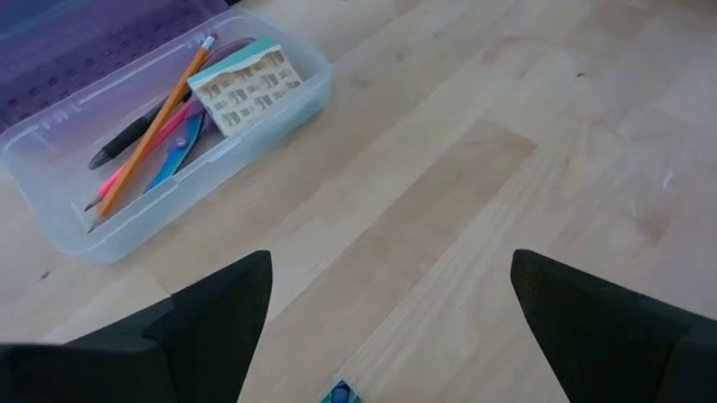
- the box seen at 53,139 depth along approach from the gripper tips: 7 inches
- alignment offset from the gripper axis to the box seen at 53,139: 9 inches to the left, then 0 inches up
